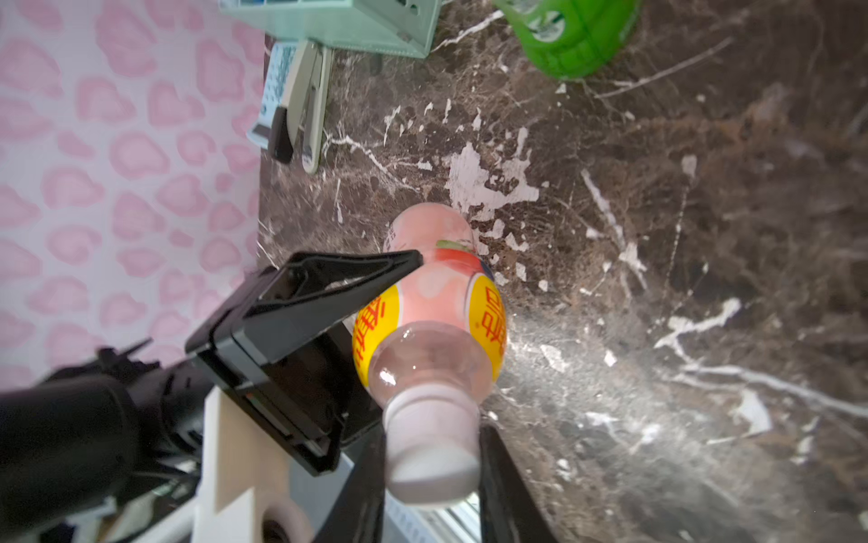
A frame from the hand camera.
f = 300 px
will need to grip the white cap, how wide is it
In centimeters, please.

Probably around 2.6 cm.

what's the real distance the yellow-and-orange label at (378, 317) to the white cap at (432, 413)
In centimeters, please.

It's about 4.8 cm.

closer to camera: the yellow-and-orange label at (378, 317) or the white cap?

It's the white cap.

